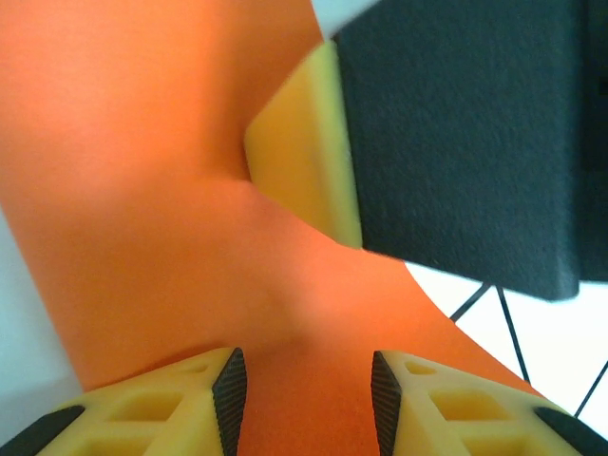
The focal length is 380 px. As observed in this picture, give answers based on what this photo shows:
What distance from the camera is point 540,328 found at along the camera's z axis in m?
0.17

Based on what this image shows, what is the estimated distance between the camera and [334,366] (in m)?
0.11

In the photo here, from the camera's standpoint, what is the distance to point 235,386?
0.09 m

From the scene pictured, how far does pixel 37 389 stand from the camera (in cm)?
7.4

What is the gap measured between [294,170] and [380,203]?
20 mm

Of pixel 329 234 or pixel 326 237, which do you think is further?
pixel 326 237

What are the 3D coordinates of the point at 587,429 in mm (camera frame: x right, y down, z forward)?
(44, 31, 57)

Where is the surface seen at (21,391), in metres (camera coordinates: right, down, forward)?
(-0.055, 0.031, 0.072)

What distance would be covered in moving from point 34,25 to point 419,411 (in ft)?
0.33

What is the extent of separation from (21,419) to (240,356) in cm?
4.4

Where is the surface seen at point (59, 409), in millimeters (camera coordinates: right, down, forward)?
(-41, 31, 63)

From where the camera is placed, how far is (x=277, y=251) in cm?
10.1

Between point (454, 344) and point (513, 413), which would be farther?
point (454, 344)

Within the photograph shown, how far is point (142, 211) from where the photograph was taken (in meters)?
0.08

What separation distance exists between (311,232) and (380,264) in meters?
0.03

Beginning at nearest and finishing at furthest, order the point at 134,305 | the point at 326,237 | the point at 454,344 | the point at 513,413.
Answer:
the point at 513,413
the point at 134,305
the point at 326,237
the point at 454,344

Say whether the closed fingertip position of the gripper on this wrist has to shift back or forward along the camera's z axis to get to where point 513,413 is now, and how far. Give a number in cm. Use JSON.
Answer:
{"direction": "back", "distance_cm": 3.3}

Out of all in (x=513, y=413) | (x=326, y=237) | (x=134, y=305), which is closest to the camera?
(x=513, y=413)

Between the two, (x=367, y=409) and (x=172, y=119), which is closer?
(x=172, y=119)

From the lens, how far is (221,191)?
0.09m

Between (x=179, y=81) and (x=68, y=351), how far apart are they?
63mm

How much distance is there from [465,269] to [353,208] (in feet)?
0.07

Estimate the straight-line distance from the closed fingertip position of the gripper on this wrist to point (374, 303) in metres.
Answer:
0.04

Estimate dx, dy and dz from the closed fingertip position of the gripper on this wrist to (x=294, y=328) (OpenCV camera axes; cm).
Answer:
(-0.4, -0.7, 1.1)

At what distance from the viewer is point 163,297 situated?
3.33 inches

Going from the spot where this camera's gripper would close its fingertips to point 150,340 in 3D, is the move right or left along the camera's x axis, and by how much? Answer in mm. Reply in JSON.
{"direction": "left", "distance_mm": 35}

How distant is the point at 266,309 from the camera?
0.328ft
